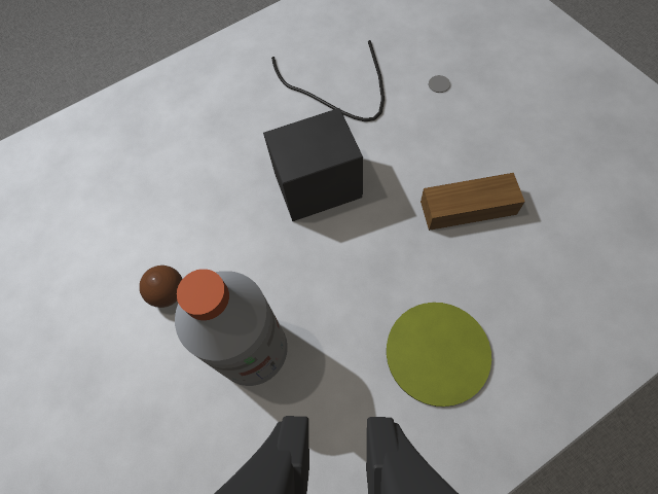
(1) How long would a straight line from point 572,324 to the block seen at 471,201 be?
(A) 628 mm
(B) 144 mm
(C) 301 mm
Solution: (B) 144 mm
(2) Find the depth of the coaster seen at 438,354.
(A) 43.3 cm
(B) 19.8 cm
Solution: (A) 43.3 cm
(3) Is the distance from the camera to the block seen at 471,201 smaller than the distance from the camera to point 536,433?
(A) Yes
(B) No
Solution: (B) No
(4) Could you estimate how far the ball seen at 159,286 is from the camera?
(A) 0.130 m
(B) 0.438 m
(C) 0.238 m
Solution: (B) 0.438 m
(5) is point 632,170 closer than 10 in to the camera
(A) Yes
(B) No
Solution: (B) No
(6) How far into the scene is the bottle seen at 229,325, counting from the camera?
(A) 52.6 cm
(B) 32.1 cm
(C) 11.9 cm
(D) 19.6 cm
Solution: (B) 32.1 cm
